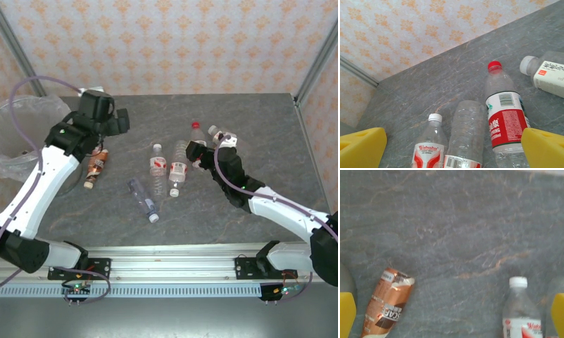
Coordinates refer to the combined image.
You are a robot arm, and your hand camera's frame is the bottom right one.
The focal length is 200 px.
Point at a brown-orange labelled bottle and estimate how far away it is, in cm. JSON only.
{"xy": [387, 306], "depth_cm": 31.9}
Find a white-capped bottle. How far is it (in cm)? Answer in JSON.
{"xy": [521, 314], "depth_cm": 32.5}
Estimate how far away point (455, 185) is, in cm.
50.9
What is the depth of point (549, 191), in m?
0.523
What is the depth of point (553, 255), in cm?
44.1
